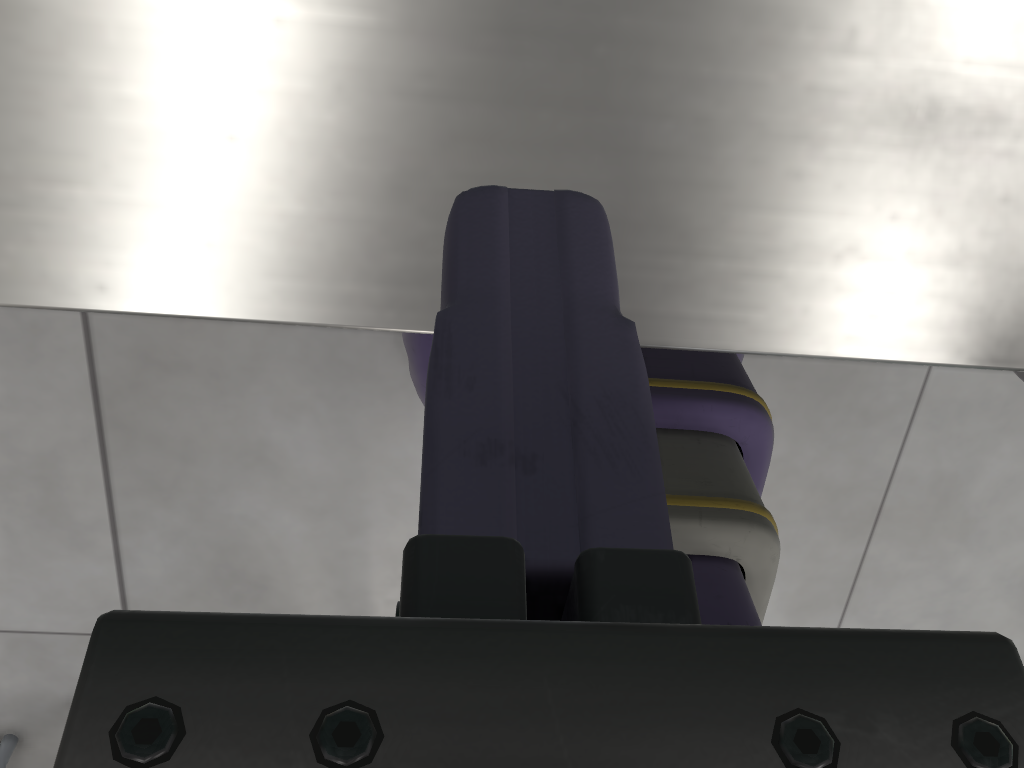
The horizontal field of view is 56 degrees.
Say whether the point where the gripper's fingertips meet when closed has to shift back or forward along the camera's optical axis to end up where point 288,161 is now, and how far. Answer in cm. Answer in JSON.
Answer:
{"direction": "forward", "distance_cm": 21.4}

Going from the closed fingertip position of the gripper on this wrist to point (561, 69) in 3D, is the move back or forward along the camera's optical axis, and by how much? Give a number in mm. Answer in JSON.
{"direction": "forward", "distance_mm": 202}

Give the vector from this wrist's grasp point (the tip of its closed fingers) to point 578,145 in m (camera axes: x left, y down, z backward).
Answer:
(-0.022, -0.065, -0.216)

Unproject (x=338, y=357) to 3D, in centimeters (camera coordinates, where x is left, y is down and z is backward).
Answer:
(24.5, -3.7, -136.2)

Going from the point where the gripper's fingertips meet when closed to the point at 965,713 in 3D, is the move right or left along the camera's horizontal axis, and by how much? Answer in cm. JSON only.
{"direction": "right", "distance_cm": 3.1}

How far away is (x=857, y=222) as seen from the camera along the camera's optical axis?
0.364 m

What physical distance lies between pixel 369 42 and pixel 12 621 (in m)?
1.552

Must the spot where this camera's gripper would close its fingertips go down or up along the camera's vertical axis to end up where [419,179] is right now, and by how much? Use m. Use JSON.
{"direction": "up", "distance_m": 0.054}

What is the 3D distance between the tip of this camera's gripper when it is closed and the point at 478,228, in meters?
0.015

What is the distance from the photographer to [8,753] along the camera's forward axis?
167.6 cm

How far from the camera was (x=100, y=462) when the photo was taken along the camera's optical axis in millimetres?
1431

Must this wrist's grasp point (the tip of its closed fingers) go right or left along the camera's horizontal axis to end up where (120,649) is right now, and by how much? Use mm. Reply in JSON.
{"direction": "left", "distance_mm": 29}

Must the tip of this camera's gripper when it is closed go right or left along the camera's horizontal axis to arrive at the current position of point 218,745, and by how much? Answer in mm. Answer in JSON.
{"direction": "left", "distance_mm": 21}

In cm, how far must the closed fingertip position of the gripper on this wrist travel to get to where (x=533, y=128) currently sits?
22.4

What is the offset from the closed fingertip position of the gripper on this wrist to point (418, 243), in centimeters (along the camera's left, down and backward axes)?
(3.6, -3.3, -23.2)

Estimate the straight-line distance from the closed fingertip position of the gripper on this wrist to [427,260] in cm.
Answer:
23.9

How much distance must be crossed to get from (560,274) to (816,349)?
303 mm

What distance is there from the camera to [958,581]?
64.10 inches

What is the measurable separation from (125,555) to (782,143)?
141.3 cm

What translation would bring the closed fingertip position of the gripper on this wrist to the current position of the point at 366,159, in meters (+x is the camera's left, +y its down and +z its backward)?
(0.053, -0.060, -0.215)
